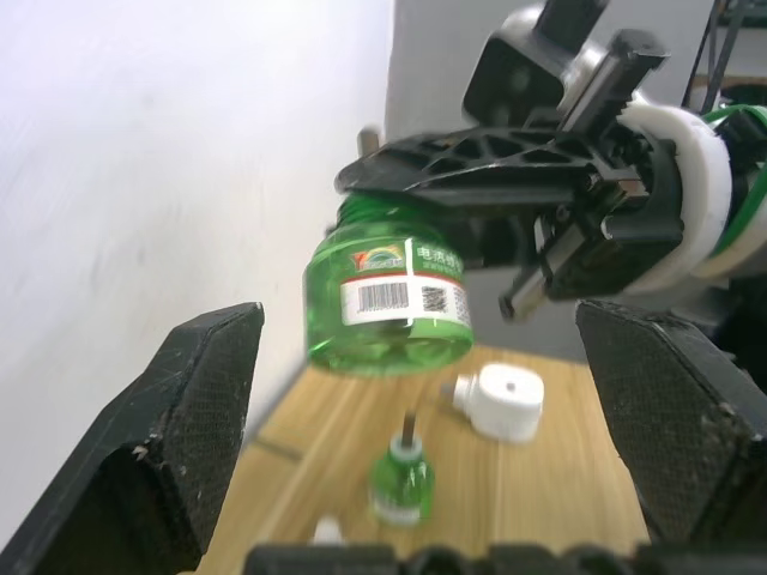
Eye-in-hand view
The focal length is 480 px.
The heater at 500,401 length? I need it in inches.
4 in

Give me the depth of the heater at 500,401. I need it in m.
0.38 m

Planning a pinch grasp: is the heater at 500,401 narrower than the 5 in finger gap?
yes

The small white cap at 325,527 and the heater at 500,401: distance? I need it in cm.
17 cm

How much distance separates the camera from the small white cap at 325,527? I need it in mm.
280 mm

